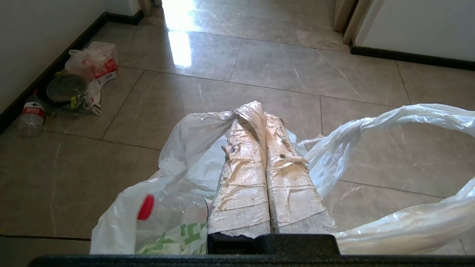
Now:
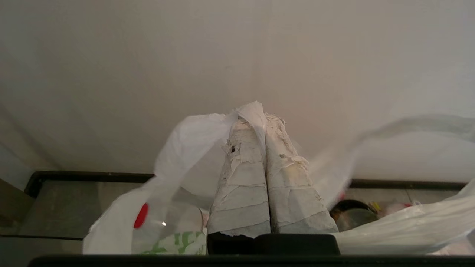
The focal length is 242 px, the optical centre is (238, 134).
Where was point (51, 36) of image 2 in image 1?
out of view
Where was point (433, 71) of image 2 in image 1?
out of view
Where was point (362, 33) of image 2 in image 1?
out of view
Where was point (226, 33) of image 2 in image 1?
out of view
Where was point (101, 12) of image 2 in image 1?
out of view
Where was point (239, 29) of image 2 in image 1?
out of view
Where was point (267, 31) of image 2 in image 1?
out of view
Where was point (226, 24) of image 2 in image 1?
out of view
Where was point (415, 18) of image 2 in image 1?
out of view
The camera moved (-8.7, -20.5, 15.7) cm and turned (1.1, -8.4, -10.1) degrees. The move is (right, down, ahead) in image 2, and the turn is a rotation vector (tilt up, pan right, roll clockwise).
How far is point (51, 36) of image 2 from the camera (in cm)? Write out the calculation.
Match in image 1: out of view, so can't triangulate
Depth by eye ≈ 37.9 cm
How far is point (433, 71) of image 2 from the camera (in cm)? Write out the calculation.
Match in image 1: out of view, so can't triangulate
Depth by eye ≈ 44.0 cm
